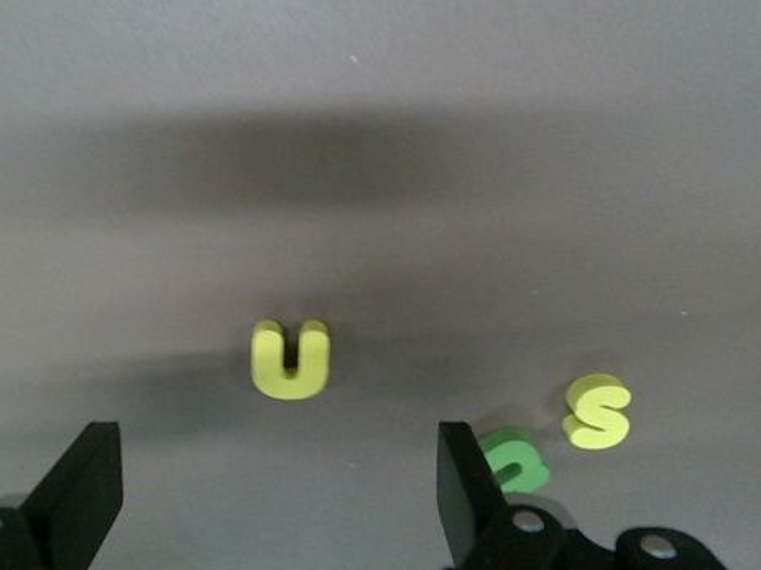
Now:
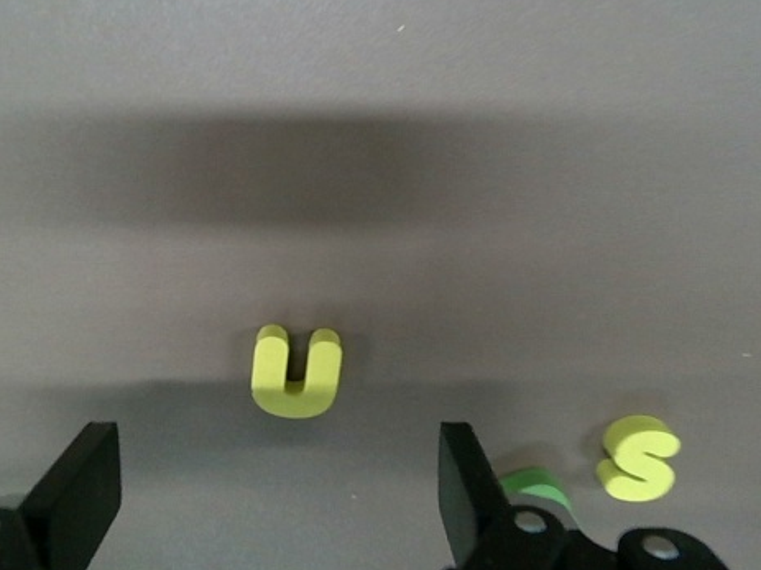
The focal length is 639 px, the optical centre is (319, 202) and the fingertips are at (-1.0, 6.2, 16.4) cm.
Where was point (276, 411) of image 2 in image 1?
[274, 393]
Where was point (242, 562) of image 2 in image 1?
[248, 527]
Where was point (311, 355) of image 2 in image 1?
[302, 342]
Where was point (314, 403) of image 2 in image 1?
[308, 385]
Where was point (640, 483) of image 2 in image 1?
[599, 433]
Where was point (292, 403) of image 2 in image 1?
[288, 385]
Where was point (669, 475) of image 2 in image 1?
[624, 423]
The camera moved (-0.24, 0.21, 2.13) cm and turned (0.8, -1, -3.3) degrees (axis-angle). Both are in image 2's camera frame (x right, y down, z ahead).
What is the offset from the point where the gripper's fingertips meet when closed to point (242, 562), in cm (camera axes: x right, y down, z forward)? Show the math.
In image 1: (248, 527)
Lens distortion: small
With the camera's turn undone = (248, 527) rotated by (-0.8, 1, 3.3) degrees = (240, 533)
Parallax in y = 533 - 562 = -29 px
Pixels from centre = 533 - 202 = 331 px
Depth = (focal length * move down - pixels from centre * move ahead) / parallax = (639 * 0.21 - 331 * 2.13) / (-29) = (134.19 - 705.03) / (-29) = -570.84 / (-29) = 19.7 cm
Right of the camera = (x - centre x) * depth / focal length = (242 - 319) * 19.7 / 639 = -2.4 cm
Down from the camera = (y - centre y) * depth / focal length = (562 - 202) * 19.7 / 639 = 11.1 cm
From the fingertips = (right, down, depth) - fingertips = (-2.4, 11.1, 19.7) - (-1.0, 6.2, 16.4) = (-1.4, 4.9, 3.3) cm
Would closing now pinch that exact spot? no
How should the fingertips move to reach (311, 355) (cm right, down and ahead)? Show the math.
In image 1: (302, 342)
Lens distortion: small
With the camera's turn undone = (302, 342) rotated by (-0.8, 1, 3.3) degrees = (305, 350)
Parallax in x = 305 - 311 = -6 px, too small to triangulate
Depth by eye ≈ 17.0 cm
Right of the camera = (x - centre x) * depth / focal length = (311 - 319) * 17.0 / 639 = -0.2 cm
Down from the camera = (y - centre y) * depth / focal length = (355 - 202) * 17.0 / 639 = 4.1 cm
From the fingertips = (right, down, depth) - fingertips = (-0.2, 4.1, 17.0) - (-1.0, 6.2, 16.4) = (0.8, -2.1, 0.6) cm
Would closing now pinch that exact spot? no
